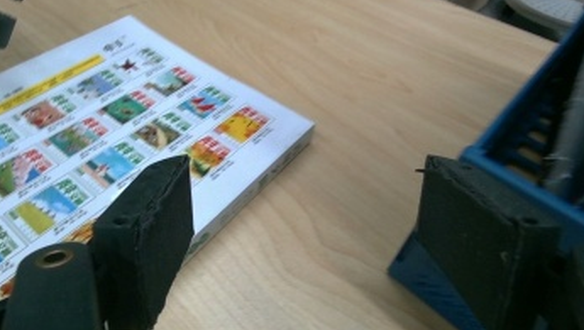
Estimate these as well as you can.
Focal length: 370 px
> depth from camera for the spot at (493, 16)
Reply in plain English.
I'd say 169.3 centimeters.
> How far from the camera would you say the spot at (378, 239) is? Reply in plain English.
20.5 centimeters.
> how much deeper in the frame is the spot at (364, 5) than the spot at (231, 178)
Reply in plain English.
Looks like 19.4 centimeters.
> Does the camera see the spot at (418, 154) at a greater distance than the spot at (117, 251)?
Yes.
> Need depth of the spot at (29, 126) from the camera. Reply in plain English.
21.1 centimeters or so.
